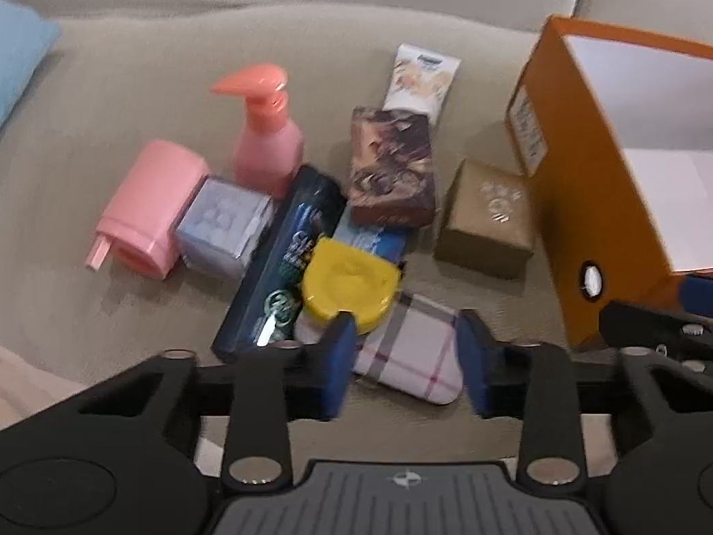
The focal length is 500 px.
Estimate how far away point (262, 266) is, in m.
0.258
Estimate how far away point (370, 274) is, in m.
0.267
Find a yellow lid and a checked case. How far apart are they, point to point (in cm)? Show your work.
Yellow lid: at (347, 286), depth ≈ 26.2 cm
Checked case: at (411, 357), depth ≈ 26.1 cm
Offset in the image plane ≈ 5.2 cm
Depth offset = 26.2 - 26.1 = 0.1 cm
Distance = √(offset in the image plane² + depth offset²) = √(5.2² + 0.1²) = 5.2 cm
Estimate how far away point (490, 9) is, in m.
0.544
